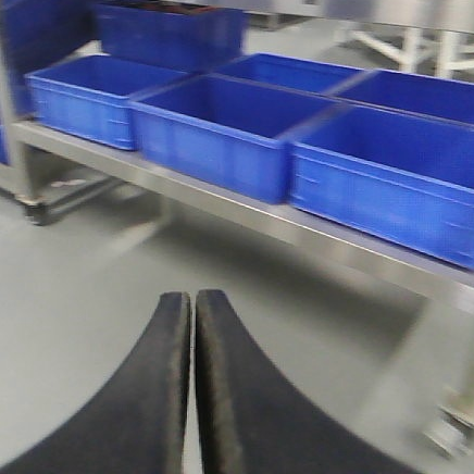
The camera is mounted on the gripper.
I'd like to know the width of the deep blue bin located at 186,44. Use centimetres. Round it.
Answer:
~17 centimetres
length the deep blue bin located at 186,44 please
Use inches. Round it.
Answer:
~19 inches
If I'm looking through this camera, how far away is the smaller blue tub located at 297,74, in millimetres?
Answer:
~1756 millimetres
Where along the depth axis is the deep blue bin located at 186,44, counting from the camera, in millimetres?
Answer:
~1686 millimetres
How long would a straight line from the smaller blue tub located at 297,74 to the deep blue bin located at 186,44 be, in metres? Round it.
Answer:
~0.38 metres
